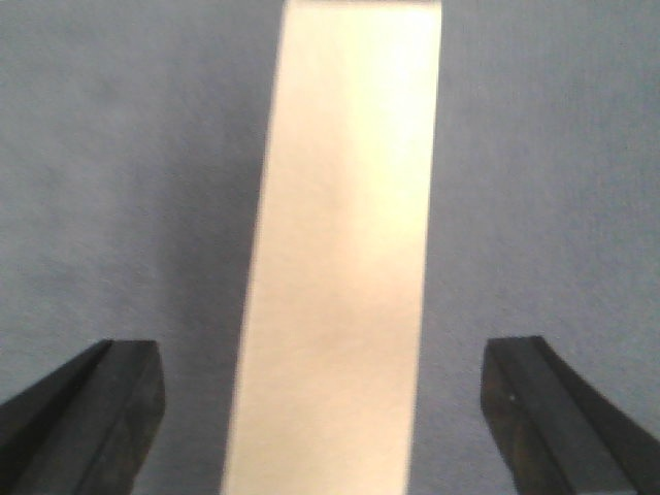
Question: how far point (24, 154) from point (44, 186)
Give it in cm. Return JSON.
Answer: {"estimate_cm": 2.5}

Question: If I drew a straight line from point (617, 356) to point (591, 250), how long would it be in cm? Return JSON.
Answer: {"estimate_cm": 6.4}

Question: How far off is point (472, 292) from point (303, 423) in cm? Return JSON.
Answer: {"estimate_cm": 18.4}

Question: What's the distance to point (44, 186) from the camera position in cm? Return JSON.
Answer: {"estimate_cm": 32.0}

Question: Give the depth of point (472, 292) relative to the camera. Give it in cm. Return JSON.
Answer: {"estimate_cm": 31.2}

